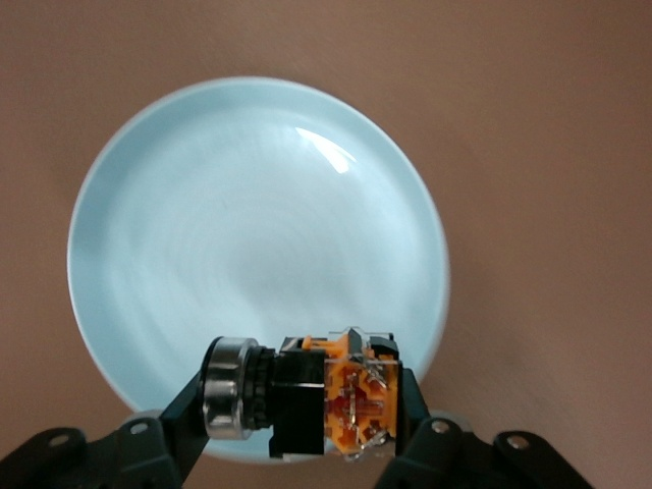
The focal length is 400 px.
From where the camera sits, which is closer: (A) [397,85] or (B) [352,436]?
(B) [352,436]

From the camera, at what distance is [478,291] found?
0.662ft

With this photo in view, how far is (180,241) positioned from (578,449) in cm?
23.6

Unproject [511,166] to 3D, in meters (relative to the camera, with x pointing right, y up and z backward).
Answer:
(0.090, 0.041, -0.194)

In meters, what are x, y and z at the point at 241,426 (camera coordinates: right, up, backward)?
(-0.029, -0.059, -0.130)

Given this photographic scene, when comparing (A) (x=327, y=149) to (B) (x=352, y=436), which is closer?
(B) (x=352, y=436)

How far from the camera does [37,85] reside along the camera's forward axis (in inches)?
8.12

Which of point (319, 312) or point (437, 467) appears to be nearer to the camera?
point (437, 467)

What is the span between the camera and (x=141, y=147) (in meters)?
0.193

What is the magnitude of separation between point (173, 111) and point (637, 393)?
10.70 inches

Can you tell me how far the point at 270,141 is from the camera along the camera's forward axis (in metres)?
0.196

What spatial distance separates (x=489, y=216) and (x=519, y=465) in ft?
0.418

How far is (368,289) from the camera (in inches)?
7.89

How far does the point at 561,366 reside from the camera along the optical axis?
0.666 ft

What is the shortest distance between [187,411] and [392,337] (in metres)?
0.076

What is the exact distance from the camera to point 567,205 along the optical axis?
19.4 centimetres

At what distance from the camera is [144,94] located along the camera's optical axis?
0.203 metres

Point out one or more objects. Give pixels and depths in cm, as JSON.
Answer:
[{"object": "orange switch", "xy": [351, 402], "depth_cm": 13.1}, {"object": "pale blue plate", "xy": [255, 234], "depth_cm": 20.3}]
